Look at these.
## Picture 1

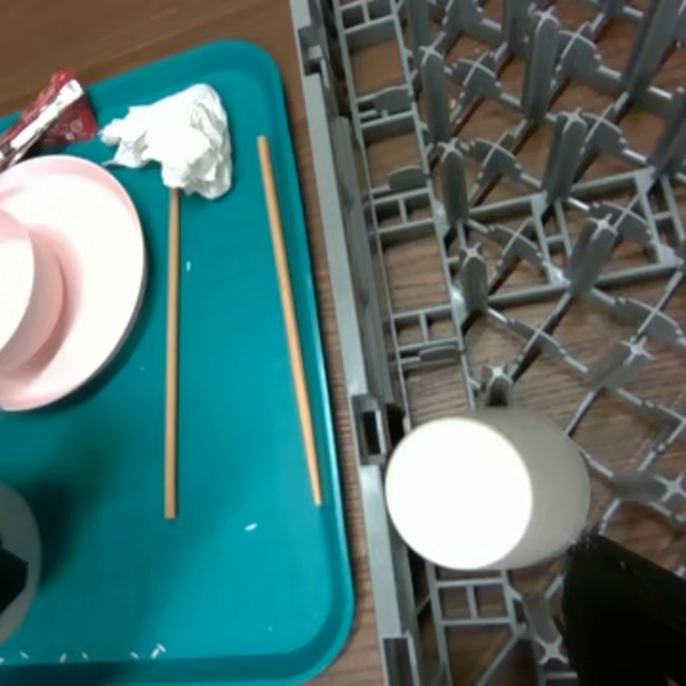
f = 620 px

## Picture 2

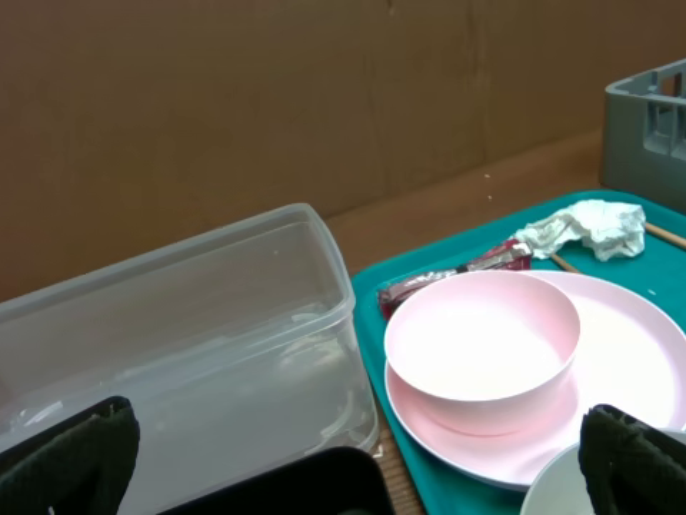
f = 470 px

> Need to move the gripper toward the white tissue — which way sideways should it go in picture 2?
right
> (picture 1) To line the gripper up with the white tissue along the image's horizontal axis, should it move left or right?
left
